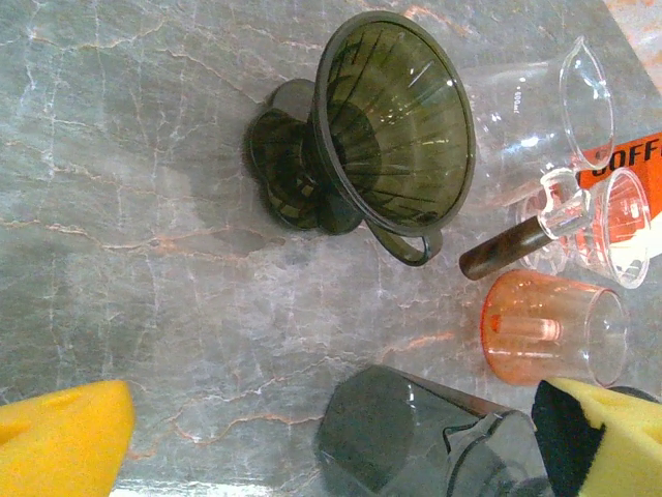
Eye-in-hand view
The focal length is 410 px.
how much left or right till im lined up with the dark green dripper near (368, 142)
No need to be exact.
Something like 2cm to the right.

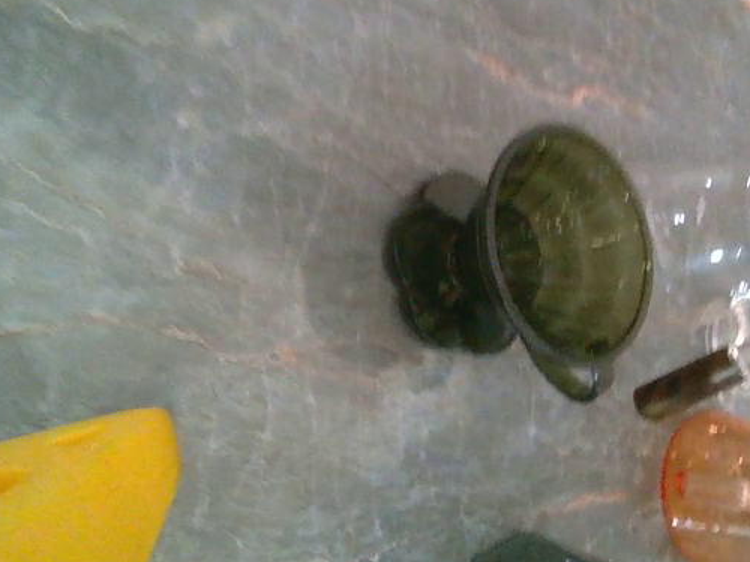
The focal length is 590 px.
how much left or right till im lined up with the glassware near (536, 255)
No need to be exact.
Something like 4cm to the right.

